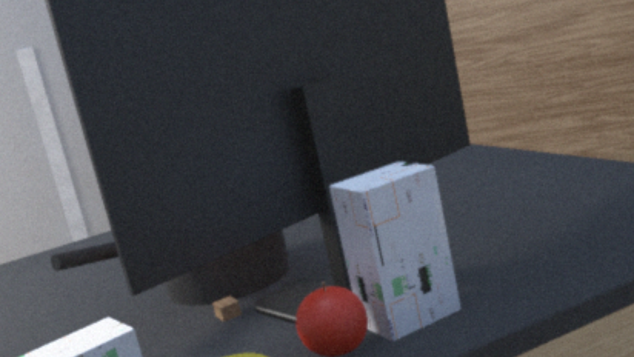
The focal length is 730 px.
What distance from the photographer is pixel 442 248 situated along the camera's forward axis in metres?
0.826

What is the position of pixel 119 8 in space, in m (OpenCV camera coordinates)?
(-0.205, -0.177, 0.757)

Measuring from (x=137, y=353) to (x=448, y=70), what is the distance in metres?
0.606

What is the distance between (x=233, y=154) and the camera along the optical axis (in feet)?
2.799

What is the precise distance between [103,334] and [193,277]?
0.769 feet

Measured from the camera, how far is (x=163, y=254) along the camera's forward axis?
797 millimetres

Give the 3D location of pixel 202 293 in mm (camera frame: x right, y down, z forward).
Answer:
(-163, 163, 1035)

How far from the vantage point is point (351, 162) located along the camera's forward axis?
0.940 metres

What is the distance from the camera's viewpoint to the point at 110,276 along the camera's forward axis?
128.1cm

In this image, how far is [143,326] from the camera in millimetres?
1007

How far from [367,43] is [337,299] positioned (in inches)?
14.85

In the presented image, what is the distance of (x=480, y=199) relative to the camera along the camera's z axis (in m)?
1.254

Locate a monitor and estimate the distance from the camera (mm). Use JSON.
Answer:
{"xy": [251, 77], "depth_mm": 868}

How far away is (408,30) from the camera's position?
104.1 cm
